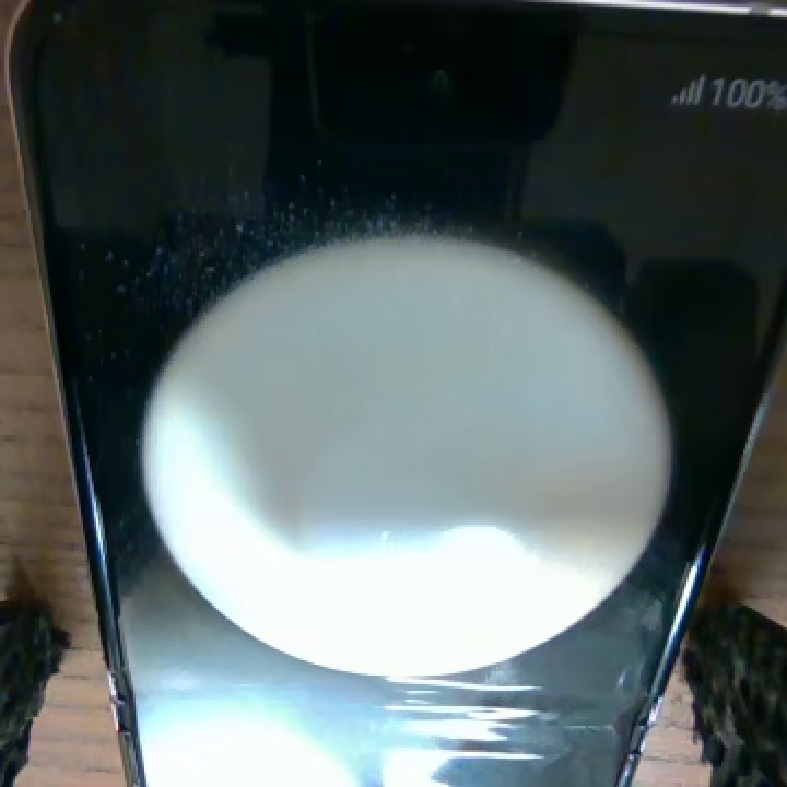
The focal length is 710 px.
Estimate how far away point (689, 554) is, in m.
0.08
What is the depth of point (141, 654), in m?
0.09
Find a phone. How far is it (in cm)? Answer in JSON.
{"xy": [608, 138], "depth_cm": 6.0}
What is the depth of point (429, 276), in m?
0.06
